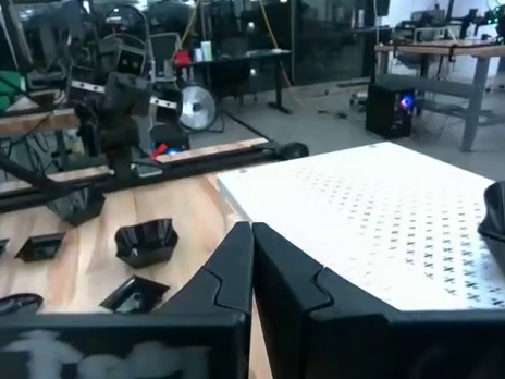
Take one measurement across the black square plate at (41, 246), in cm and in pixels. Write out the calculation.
True span ≈ 6.0 cm
Edges: (20, 251), (60, 245)
Apparent span = √((60 − 20)² + (251 − 245)²) = 40 px
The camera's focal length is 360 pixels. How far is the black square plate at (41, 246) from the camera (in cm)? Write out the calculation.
Distance from the camera = focal length × true span ÷ apparent span = 360 × 6.0 ÷ 40 = 54.0 cm
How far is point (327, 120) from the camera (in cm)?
416.4
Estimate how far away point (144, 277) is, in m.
0.488
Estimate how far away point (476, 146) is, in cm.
308.0
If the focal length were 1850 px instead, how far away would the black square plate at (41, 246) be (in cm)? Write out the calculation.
Distance from the camera = focal length × true span ÷ apparent span = 1850 × 6.0 ÷ 40 = 277.5 cm
